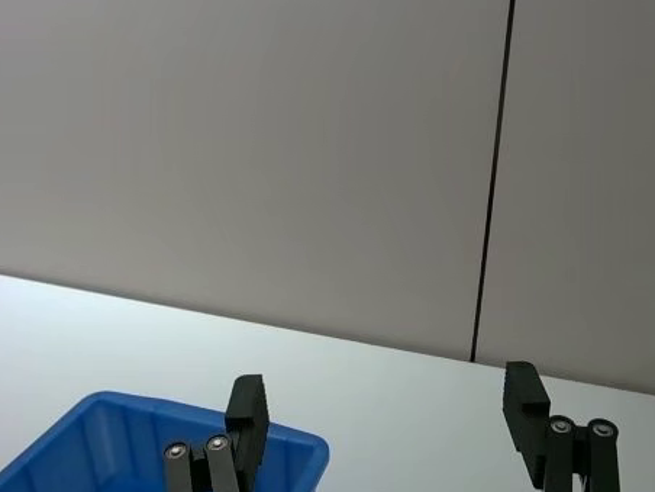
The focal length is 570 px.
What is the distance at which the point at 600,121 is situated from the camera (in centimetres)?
44.0

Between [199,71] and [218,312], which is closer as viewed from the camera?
[199,71]

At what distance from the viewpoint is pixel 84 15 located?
0.564 m

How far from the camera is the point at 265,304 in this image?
24.53 inches

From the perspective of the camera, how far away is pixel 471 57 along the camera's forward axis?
0.458 meters

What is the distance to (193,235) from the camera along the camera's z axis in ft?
2.040

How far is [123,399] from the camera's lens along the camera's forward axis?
1.325 feet

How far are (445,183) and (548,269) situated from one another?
12.1 centimetres

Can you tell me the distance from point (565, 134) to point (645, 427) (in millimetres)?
256

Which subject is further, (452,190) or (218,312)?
(218,312)

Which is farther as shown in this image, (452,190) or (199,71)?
(199,71)

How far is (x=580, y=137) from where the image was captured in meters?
0.450

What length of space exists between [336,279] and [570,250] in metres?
0.226

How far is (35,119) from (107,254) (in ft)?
0.537

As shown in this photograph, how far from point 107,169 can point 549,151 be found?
45.0cm

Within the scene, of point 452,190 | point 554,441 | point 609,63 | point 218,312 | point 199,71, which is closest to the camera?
point 554,441

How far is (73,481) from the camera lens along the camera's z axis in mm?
390

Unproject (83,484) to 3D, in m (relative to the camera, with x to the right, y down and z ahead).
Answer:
(-0.165, 0.162, 0.399)

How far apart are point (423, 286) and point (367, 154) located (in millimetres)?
139

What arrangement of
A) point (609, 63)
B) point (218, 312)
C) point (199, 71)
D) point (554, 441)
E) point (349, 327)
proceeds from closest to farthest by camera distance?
point (554, 441) < point (609, 63) < point (199, 71) < point (349, 327) < point (218, 312)

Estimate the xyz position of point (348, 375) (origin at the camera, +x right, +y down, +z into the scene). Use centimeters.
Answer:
(2.0, 12.1, 53.9)

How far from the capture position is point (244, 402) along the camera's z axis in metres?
0.158

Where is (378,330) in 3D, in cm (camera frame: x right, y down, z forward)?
(5.4, 8.7, 58.7)
